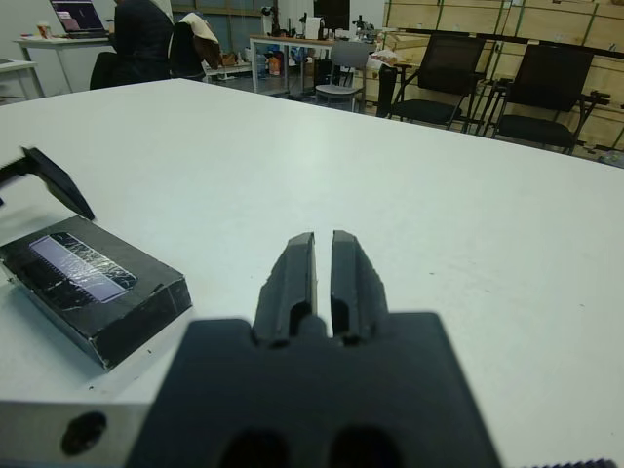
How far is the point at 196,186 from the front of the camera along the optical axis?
312 mm

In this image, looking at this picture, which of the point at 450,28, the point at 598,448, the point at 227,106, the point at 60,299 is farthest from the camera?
the point at 450,28

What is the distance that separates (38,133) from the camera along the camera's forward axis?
42.9cm

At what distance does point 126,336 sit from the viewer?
152 millimetres

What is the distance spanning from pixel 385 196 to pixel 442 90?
2.495m

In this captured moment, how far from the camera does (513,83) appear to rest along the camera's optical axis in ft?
6.674

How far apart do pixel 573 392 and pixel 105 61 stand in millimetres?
2815

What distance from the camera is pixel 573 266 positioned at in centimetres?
23.0

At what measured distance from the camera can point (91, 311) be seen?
0.148 metres

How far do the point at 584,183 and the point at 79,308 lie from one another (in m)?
0.520

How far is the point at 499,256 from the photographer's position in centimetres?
23.7

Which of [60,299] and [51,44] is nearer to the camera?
[60,299]

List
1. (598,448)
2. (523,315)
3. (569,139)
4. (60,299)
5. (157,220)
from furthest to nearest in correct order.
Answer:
1. (569,139)
2. (157,220)
3. (523,315)
4. (60,299)
5. (598,448)

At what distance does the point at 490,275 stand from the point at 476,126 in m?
2.574

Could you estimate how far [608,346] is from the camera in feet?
0.562

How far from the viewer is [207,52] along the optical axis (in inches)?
83.25

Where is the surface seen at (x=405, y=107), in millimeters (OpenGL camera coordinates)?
(631, 1083, -2198)

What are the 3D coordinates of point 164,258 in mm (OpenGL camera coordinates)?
(-118, -7, -217)

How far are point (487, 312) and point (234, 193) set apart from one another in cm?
25.1

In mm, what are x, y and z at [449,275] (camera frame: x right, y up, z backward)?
(95, -19, -216)

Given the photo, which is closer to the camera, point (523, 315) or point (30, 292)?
point (30, 292)

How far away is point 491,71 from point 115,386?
115.38 inches
